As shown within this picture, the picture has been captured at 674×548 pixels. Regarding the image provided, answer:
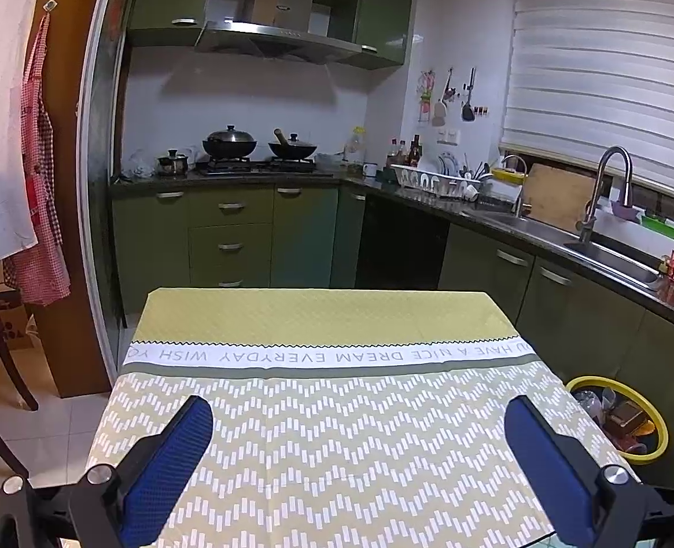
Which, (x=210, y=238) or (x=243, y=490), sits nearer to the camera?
(x=243, y=490)

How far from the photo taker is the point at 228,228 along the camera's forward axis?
1838mm

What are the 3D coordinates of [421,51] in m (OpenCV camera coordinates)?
(0.548, -1.535, 2.049)

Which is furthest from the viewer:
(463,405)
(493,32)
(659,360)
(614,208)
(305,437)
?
(493,32)

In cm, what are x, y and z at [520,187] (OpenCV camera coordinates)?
(90.7, -44.7, 157.9)

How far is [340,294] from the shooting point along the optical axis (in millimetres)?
631

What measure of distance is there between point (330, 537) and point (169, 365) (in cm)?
30.4

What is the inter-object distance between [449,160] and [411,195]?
566 millimetres

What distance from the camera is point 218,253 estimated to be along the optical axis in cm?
185.9

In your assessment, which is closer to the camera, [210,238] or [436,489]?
[436,489]

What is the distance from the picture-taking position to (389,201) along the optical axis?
5.531 feet

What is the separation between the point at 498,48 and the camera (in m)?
1.584

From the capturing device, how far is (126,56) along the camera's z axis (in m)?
1.578

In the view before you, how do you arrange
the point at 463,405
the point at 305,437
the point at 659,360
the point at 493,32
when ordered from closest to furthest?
the point at 305,437
the point at 463,405
the point at 659,360
the point at 493,32

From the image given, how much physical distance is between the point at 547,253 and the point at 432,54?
172.9cm

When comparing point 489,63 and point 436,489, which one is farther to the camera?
point 489,63

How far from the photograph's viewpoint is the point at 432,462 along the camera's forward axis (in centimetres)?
31.6

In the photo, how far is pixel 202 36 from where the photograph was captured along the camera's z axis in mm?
1552

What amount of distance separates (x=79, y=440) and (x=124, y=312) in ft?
2.838

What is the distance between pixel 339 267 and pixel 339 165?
85.7 cm

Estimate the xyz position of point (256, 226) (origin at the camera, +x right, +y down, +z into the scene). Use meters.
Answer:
(-0.440, -0.262, 1.909)

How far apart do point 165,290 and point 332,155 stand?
218.0cm

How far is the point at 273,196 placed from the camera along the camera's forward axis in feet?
6.213
